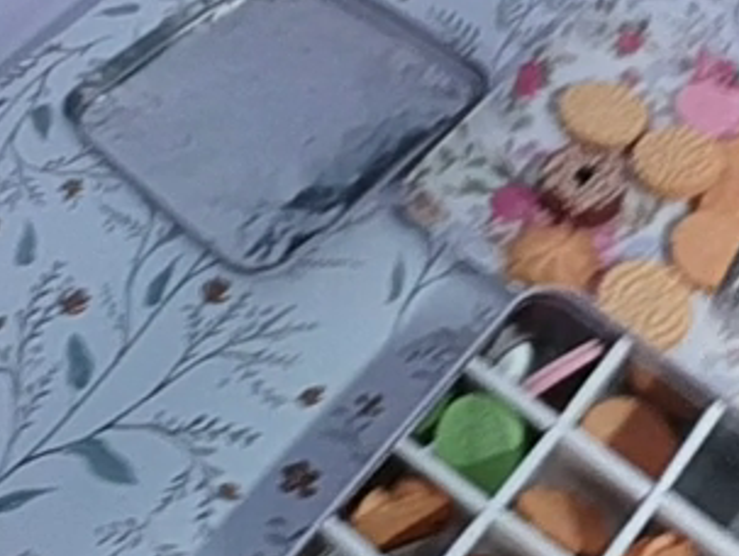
the surface at <498, 181> ↔ the surface at <706, 215> distance (inches) ... 4
viewer distance to the surface at <652, 37> (inches) ... 19
distance from camera to the surface at <498, 181> (inches) ... 17
the surface at <8, 274> depth (inches) ... 16
further back: the surface at <159, 123> or the surface at <706, 215> ... surface at <159, 123>
farther from camera (the surface at <57, 113> vs the surface at <64, 427>) ... surface at <57, 113>
